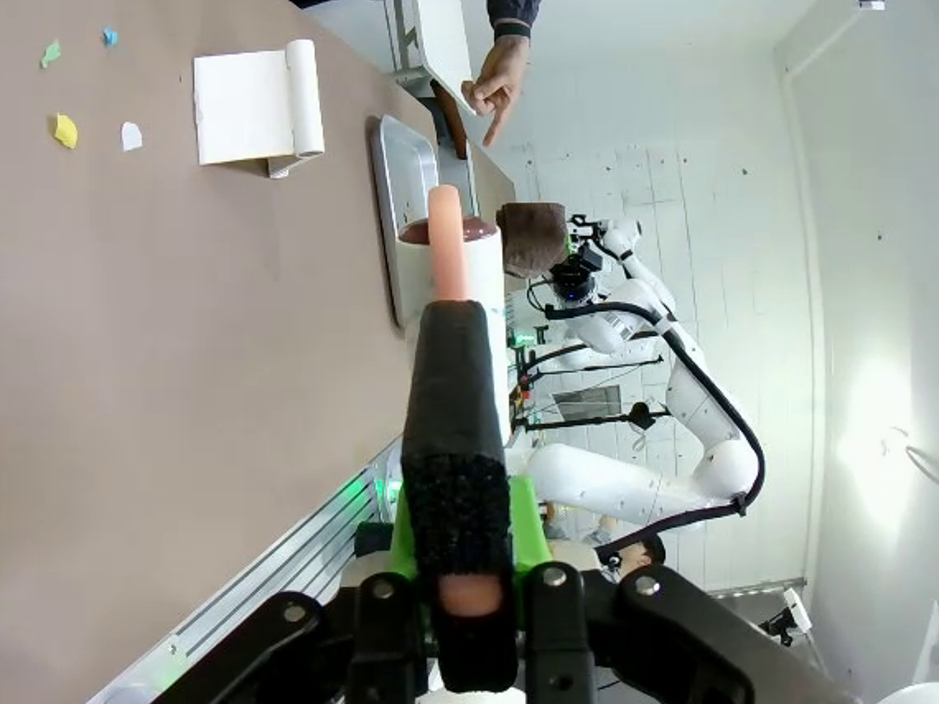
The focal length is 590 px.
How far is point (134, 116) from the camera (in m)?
0.377
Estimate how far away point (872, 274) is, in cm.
268.2
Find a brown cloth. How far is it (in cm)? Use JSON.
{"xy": [532, 228], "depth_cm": 99.0}
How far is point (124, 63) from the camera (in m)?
0.361
